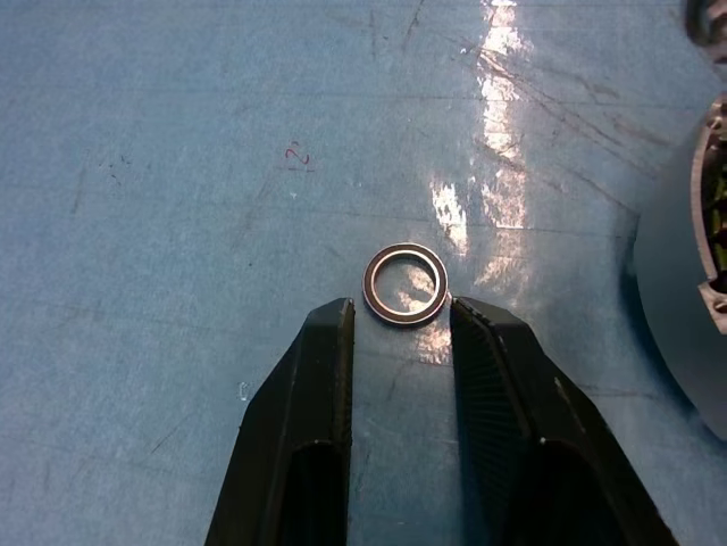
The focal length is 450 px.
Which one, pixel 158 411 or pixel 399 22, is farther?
pixel 399 22

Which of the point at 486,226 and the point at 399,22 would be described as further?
the point at 399,22

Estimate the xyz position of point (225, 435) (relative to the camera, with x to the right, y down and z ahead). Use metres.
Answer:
(-0.033, 0.037, 0.103)

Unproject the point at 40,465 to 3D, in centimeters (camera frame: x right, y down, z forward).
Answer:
(-8.0, 4.6, 10.8)

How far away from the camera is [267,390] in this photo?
7.5 centimetres

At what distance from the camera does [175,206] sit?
0.127 meters

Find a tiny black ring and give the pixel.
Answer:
(407, 284)

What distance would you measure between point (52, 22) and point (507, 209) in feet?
0.595

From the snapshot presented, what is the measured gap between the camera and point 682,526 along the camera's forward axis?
0.087 meters

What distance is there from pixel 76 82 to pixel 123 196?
5.5cm

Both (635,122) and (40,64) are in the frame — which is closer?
(635,122)

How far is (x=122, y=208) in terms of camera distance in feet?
0.427

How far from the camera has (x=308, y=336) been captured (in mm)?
94

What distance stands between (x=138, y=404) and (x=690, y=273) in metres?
0.120

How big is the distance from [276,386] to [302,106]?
0.089 m

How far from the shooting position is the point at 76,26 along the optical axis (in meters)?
0.163

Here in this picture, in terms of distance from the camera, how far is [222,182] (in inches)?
5.02

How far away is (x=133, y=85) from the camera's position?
0.480ft
